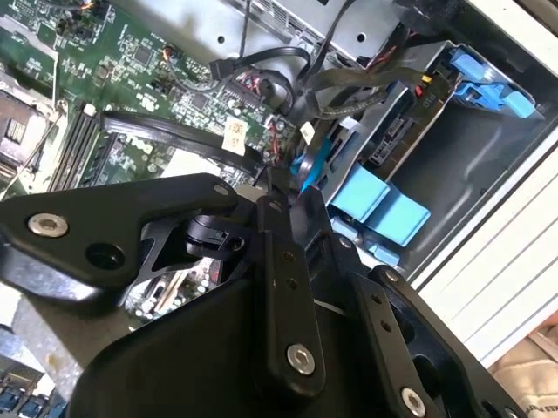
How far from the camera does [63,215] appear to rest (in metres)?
0.070

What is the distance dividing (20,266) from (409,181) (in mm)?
256

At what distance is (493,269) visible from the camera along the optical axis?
15.27 inches

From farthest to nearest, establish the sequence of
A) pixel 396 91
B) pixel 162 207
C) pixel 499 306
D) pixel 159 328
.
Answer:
1. pixel 499 306
2. pixel 396 91
3. pixel 162 207
4. pixel 159 328

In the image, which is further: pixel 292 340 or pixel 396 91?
pixel 396 91

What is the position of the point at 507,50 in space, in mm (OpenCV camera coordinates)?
(107, -73, 159)

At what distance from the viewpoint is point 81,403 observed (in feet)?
0.163

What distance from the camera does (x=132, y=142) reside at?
31.9cm

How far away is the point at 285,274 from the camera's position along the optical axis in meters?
0.084

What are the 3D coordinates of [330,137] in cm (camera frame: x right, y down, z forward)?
(3.7, -5.1, 24.7)

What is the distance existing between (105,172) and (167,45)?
0.437 feet

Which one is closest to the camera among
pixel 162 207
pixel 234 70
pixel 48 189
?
pixel 162 207

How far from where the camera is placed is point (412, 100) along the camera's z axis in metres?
0.174

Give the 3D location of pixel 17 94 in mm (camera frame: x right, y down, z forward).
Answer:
(-226, -99, 296)

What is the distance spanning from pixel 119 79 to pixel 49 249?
0.927 ft

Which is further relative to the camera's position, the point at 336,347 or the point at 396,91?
the point at 396,91

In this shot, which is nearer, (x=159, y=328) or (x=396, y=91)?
(x=159, y=328)

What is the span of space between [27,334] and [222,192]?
6.1 centimetres

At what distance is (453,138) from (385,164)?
0.295 feet

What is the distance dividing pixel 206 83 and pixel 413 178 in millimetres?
191

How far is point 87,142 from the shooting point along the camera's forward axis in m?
0.307

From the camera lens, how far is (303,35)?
25.8 centimetres

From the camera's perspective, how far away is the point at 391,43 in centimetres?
21.6
